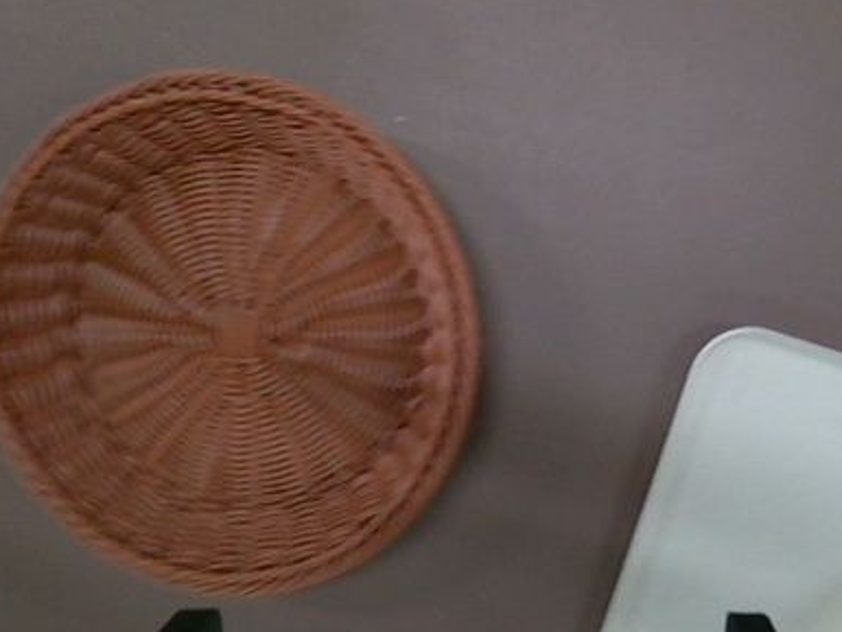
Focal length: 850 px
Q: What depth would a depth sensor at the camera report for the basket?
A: about 508 mm
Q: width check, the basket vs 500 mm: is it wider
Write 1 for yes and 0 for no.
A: 0
